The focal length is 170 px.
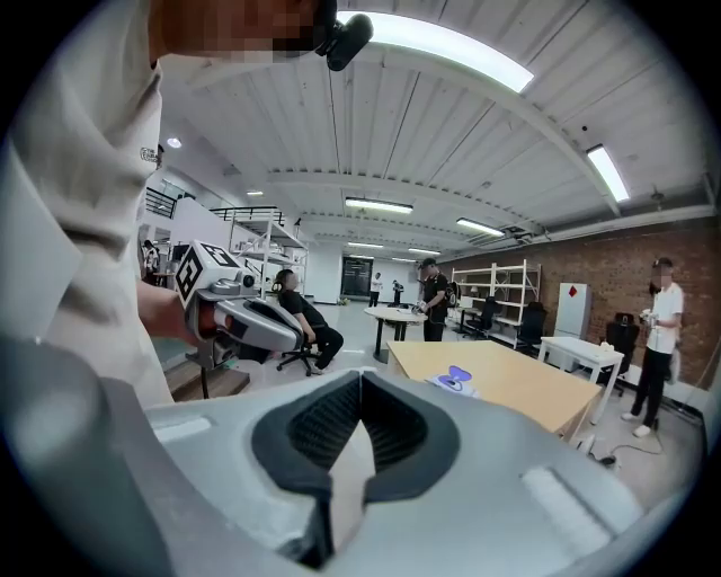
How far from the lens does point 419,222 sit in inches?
172.10

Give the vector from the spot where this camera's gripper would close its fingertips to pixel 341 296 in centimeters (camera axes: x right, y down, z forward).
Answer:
(-76.8, 33.1, 617.3)

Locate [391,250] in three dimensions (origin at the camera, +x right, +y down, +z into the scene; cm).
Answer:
(102.6, -128.0, 588.5)

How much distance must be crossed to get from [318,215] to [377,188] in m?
2.452

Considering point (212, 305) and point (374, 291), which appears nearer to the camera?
point (212, 305)

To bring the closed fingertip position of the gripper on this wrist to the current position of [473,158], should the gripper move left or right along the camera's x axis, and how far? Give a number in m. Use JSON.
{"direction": "right", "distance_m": 1.472}

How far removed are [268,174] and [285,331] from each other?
337.0 cm

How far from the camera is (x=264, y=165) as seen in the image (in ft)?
7.153

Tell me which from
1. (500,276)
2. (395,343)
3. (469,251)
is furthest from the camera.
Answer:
(469,251)

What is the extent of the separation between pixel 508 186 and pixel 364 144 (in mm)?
2346

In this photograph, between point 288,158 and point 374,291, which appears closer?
point 288,158

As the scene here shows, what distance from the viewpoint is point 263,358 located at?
21.1cm

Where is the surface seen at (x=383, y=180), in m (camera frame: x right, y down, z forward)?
(0.349, -1.765, 2.540)

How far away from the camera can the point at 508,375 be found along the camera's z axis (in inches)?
27.19

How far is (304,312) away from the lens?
6.703 ft

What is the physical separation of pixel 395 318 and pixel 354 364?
0.928m

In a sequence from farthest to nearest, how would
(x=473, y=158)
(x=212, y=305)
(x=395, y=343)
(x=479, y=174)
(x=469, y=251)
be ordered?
(x=469, y=251) > (x=479, y=174) > (x=473, y=158) > (x=395, y=343) > (x=212, y=305)

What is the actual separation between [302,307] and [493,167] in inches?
126.70

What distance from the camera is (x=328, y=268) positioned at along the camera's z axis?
605.4 centimetres

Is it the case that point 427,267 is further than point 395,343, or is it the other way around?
point 427,267

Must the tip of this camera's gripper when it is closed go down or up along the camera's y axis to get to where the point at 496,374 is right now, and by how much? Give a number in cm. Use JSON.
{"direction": "down", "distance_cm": 42.8}

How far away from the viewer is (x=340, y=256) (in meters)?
6.077

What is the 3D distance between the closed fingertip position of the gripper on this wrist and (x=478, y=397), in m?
0.738

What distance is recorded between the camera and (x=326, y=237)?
18.452 ft

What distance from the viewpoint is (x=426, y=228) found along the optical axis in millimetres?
4672

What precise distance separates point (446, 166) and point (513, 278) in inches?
149.95

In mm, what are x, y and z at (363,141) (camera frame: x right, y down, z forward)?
(9, -1849, 1762)
